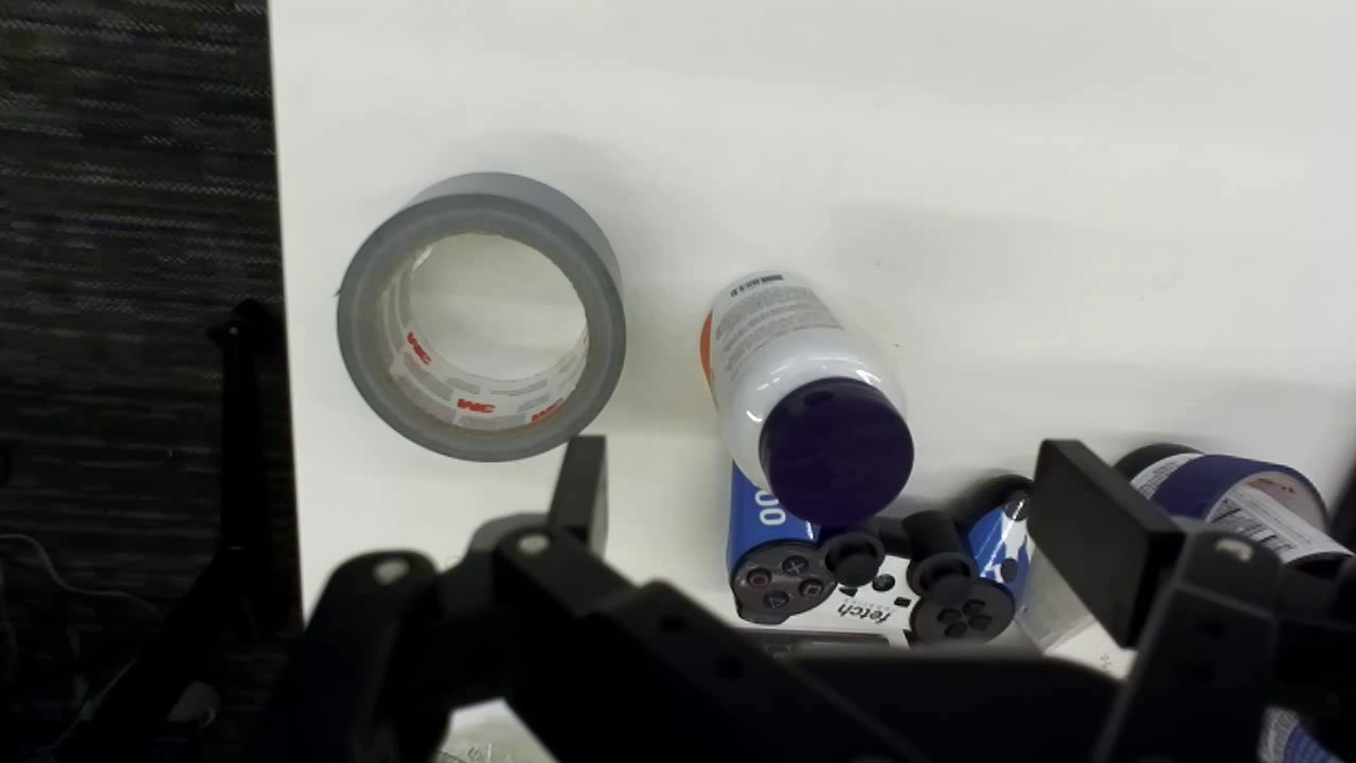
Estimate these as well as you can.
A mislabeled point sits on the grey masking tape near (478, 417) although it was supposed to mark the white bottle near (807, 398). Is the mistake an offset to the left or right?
left
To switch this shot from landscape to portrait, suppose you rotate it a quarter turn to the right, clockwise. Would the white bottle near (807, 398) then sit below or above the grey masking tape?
below
